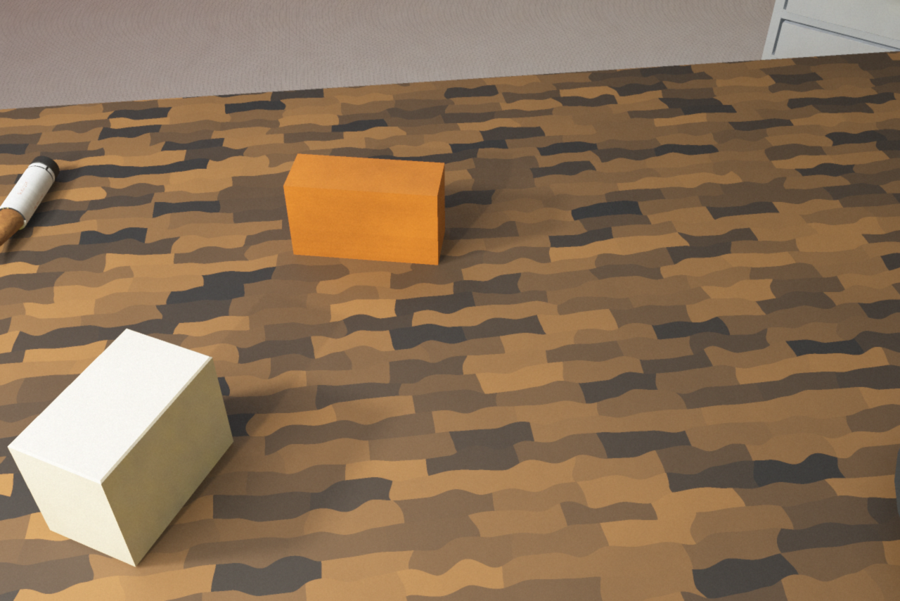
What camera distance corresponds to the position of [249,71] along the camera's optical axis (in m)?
2.082

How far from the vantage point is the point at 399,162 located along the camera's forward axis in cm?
49.1

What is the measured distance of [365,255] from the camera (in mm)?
500

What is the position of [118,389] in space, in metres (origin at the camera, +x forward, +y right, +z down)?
(0.356, -0.129, 0.035)

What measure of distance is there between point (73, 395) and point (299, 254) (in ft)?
0.575

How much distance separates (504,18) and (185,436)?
2077mm

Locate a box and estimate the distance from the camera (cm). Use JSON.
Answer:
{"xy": [125, 445], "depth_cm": 33.6}

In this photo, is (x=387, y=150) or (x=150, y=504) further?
(x=387, y=150)

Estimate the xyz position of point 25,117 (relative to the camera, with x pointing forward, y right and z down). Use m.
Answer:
(0.616, -0.287, -0.124)

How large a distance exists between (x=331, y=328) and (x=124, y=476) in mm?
148

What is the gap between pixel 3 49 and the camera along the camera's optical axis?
2165 millimetres

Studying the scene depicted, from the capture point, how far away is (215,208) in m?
0.538

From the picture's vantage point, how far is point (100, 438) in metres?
0.338

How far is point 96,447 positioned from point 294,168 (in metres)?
0.202

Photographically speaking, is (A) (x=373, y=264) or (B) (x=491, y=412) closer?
(B) (x=491, y=412)

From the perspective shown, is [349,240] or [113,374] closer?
[113,374]

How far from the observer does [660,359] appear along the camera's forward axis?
0.444 metres

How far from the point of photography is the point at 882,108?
62.2 centimetres
